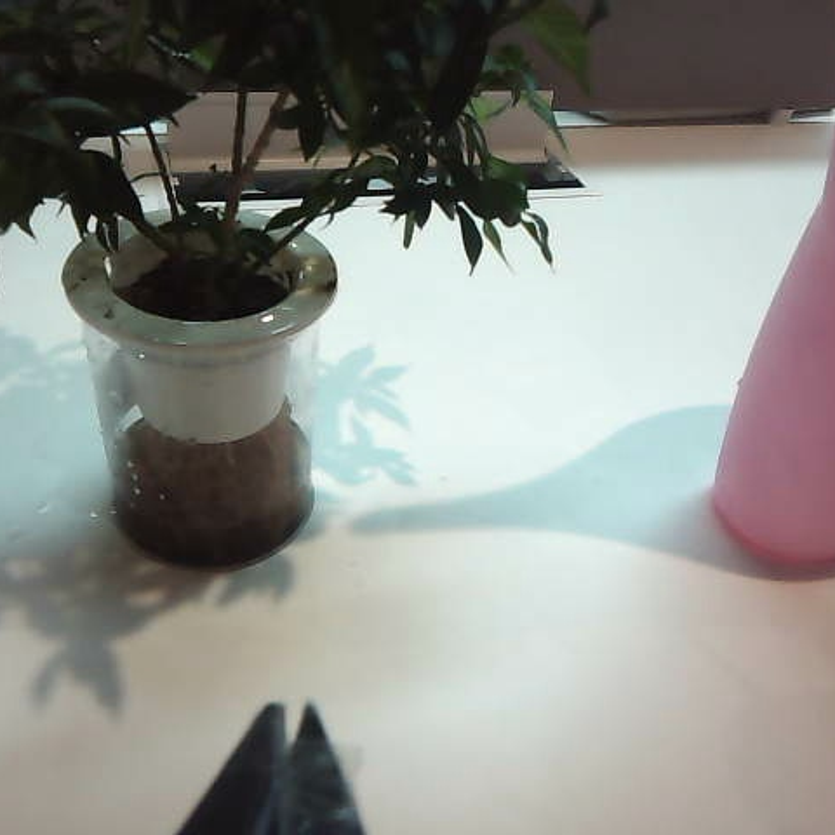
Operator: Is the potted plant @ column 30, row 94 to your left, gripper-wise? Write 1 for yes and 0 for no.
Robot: 1
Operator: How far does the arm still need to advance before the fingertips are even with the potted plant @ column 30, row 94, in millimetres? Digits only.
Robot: 146
